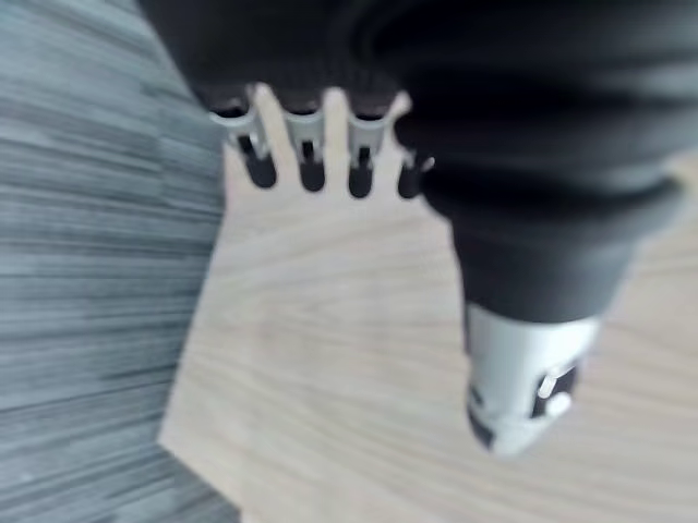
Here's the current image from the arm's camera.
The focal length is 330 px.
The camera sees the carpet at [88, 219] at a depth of 20 inches.
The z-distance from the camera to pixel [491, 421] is 4 inches.
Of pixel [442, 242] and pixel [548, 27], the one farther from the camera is pixel [442, 242].
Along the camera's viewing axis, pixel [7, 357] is 17 inches out.
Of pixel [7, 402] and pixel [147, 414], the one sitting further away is pixel [147, 414].
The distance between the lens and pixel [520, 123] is 2 inches.
